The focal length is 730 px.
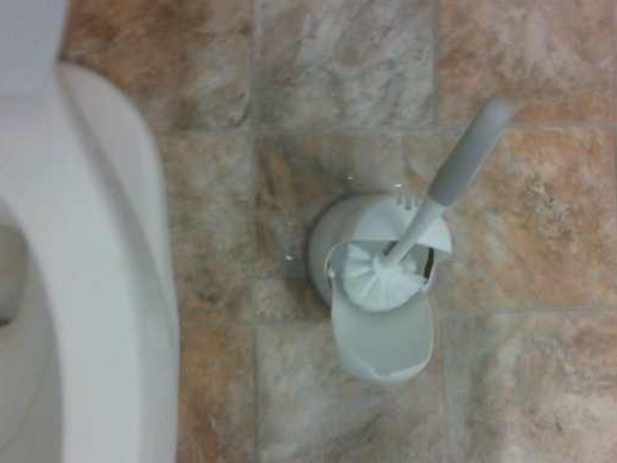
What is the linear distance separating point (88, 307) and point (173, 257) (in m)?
0.384

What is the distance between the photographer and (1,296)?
0.658 m

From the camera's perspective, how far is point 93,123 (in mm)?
757

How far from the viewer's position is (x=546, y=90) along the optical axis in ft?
2.635

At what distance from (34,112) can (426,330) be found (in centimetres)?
39.2

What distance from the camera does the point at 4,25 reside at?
293 mm

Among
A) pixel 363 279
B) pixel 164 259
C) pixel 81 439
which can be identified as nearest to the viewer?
pixel 81 439

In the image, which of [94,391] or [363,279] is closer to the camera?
[94,391]

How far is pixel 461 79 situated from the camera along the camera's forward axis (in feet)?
2.622

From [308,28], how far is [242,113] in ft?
0.389

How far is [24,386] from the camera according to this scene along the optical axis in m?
0.554

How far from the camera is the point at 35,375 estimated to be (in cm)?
55.1

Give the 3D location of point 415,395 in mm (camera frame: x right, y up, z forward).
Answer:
(113, -172, 764)

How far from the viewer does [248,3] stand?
0.797m

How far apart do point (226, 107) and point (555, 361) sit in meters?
0.443

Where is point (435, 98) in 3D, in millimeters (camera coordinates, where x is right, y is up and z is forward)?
(139, 146, 797)

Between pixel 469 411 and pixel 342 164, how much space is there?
0.969 ft

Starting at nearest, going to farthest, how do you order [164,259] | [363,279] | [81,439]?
[81,439], [363,279], [164,259]

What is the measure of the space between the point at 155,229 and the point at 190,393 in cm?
17.4

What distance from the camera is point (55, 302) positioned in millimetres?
385

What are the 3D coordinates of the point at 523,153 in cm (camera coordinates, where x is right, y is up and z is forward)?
(23.5, 8.5, 79.5)

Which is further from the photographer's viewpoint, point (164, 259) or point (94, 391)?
point (164, 259)
